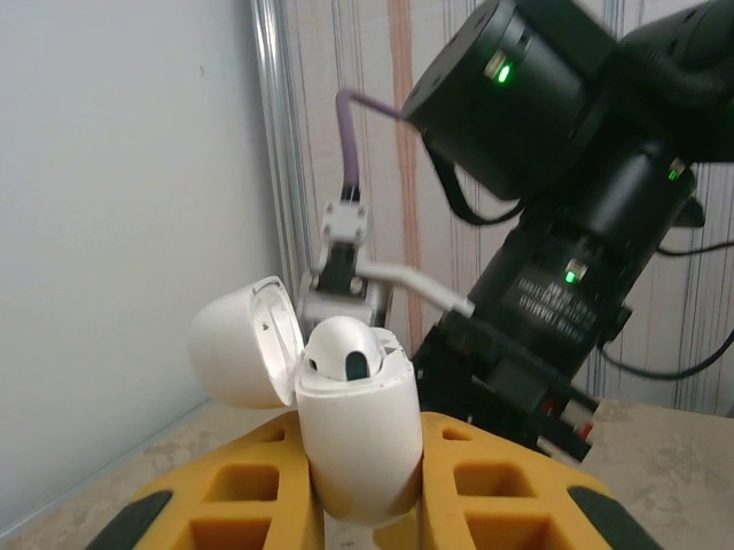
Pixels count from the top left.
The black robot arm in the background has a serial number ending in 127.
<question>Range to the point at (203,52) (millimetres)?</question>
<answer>The point at (203,52) sits 761 millimeters from the camera.</answer>
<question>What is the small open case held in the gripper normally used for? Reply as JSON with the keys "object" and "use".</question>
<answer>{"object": "earbud charging case", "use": "storing and charging wireless earbuds"}</answer>
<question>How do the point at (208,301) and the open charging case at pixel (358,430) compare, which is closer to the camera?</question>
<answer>Looking at the point at (208,301) and the open charging case at pixel (358,430), what sits nearer the lens is the open charging case at pixel (358,430).</answer>
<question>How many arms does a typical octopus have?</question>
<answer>Eight arms</answer>
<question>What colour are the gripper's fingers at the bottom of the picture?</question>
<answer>The gripper's fingers are yellow-orange.</answer>
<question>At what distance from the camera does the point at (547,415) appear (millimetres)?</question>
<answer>Relative to the camera, the point at (547,415) sits at a depth of 157 millimeters.</answer>
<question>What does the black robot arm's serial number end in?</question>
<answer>The black robot arm's serial number ends in 127.</answer>
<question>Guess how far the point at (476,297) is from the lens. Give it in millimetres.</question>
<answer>From the viewpoint of this photo, the point at (476,297) is 194 millimeters away.</answer>
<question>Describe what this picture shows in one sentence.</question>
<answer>A gripper holds up a small open case with an earbud in it, while a robot arm stands behind it in front of a striped curtain.</answer>
